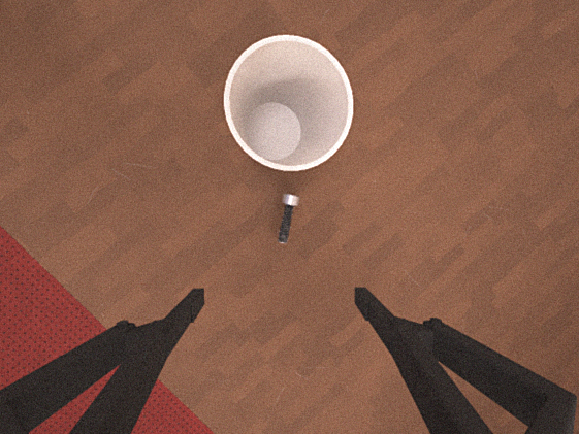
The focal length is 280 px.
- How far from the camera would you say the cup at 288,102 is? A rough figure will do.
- roughly 24cm
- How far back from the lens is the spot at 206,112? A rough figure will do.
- roughly 24cm
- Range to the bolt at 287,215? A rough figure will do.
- roughly 25cm
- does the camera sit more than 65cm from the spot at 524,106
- nope
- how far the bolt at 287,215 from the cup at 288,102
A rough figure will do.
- roughly 10cm
